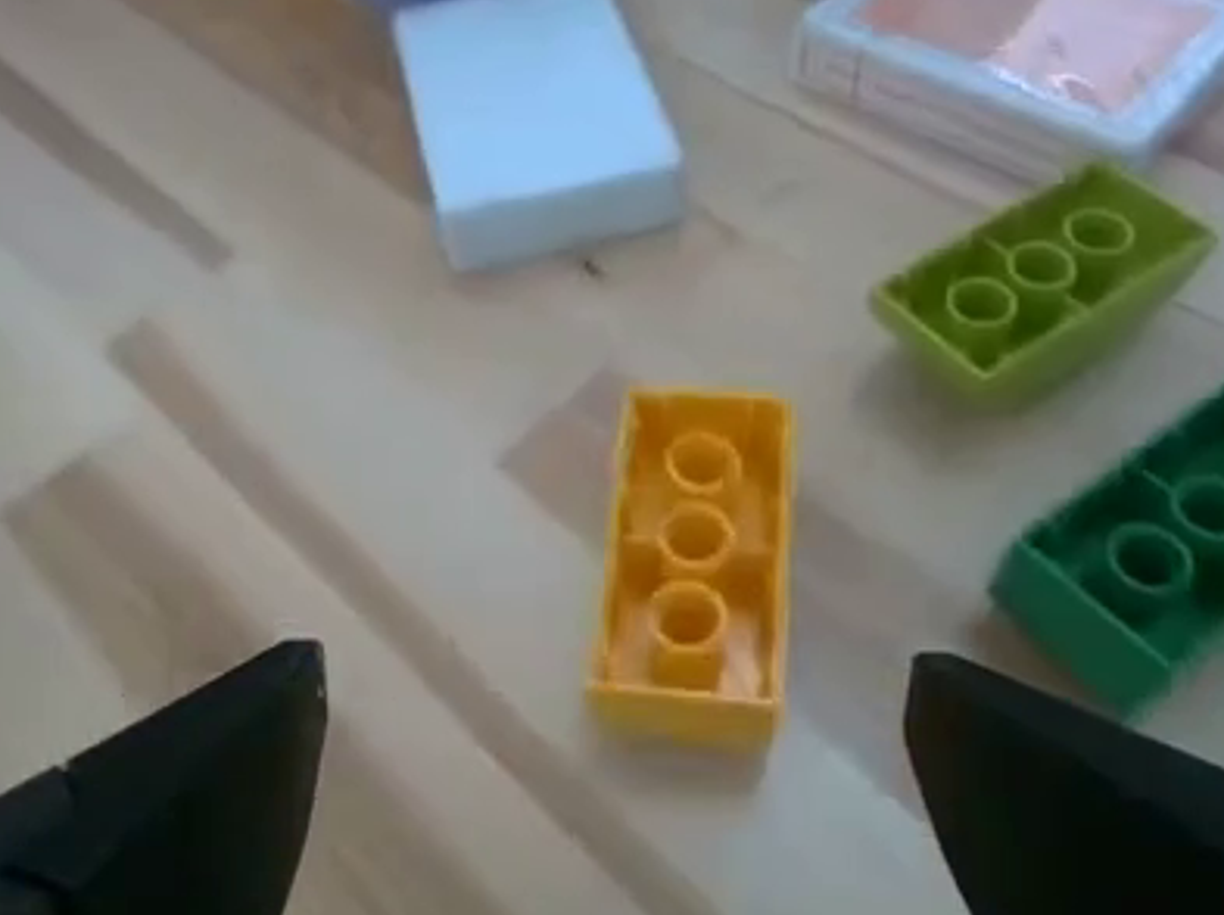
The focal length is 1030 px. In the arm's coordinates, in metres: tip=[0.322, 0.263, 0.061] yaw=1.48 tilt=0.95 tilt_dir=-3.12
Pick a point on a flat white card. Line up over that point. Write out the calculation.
Flat white card: pixel (531, 113)
Where the gripper would land: (661, 866)
Offset right in the image ≈ -0.020 m
Offset up in the image ≈ 0.178 m
Image right, in the arm's axes = (cos(yaw), sin(yaw)) = (cos(1.48), sin(1.48)) = (0.091, 0.996)
Image up, in the arm's axes = (-sin(yaw), cos(yaw)) = (-0.996, 0.091)
Move = offset right × image right + offset up × image up = -0.020 × (0.091, 0.996) + 0.178 × (-0.996, 0.091) = (-0.179, -0.004) m
New position = tip + move = (0.322, 0.263) + (-0.179, -0.004) = (0.143, 0.259) m
Length of the move = √((-0.179)² + (-0.004)²) = 0.179 m
Lined up before the move (within 0.02 m)? 0.179 ≥ 0.02, so no
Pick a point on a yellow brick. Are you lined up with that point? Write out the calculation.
Yellow brick: pixel (692, 558)
Where the gripper would land: (661, 866)
Offset right in the image ≈ 0.009 m
Offset up in the image ≈ 0.050 m
Image right, in the arm's axes = (cos(yaw), sin(yaw)) = (cos(1.48), sin(1.48)) = (0.091, 0.996)
Image up, in the arm's axes = (-sin(yaw), cos(yaw)) = (-0.996, 0.091)
Move = offset right × image right + offset up × image up = 0.009 × (0.091, 0.996) + 0.050 × (-0.996, 0.091) = (-0.049, 0.014) m
New position = tip + move = (0.322, 0.263) + (-0.049, 0.014) = (0.273, 0.277) m
Length of the move = √((-0.049)² + 0.014²) = 0.051 m
Lined up (within 0.02 m)? 0.051 ≥ 0.02, so no
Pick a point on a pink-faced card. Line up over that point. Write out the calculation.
Pink-faced card: pixel (1029, 32)
Where the gripper would land: (661, 866)
Offset right in the image ≈ 0.104 m
Offset up in the image ≈ 0.194 m
Image right, in the arm's axes = (cos(yaw), sin(yaw)) = (cos(1.48), sin(1.48)) = (0.091, 0.996)
Image up, in the arm's axes = (-sin(yaw), cos(yaw)) = (-0.996, 0.091)
Move = offset right × image right + offset up × image up = 0.104 × (0.091, 0.996) + 0.194 × (-0.996, 0.091) = (-0.184, 0.121) m
New position = tip + move = (0.322, 0.263) + (-0.184, 0.121) = (0.138, 0.384) m
Length of the move = √((-0.184)² + 0.121²) = 0.220 m
Lined up before the move (within 0.02 m)? 0.220 ≥ 0.02, so no
